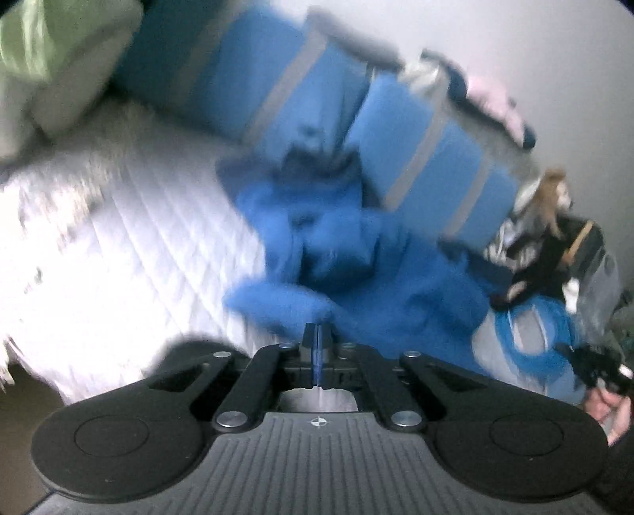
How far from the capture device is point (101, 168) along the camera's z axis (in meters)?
0.35

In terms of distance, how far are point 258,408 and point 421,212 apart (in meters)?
0.75

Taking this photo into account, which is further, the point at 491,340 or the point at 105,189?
the point at 491,340

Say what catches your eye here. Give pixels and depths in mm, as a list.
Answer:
- blue fleece garment (356,261): 406 mm
- white quilted bed (118,258): 287 mm
- plush toy (550,197): 917 mm

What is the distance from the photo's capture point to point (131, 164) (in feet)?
1.28

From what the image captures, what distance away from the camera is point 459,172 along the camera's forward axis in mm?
694

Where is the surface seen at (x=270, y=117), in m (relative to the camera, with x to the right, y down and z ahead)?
(-0.103, -0.313, 0.560)

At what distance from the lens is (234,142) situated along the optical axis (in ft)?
1.91

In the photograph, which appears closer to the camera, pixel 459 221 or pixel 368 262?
pixel 368 262

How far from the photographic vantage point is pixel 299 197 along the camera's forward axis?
511 mm

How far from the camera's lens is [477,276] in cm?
77.7

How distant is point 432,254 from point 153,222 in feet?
1.48

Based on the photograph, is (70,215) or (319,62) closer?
(70,215)

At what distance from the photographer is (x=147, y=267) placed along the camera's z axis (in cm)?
30.3

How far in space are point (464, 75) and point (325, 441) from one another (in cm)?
91.1

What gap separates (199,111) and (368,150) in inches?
15.42

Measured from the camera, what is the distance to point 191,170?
472mm

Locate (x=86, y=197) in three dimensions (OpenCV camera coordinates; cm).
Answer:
(-32.1, -9.4, 30.2)
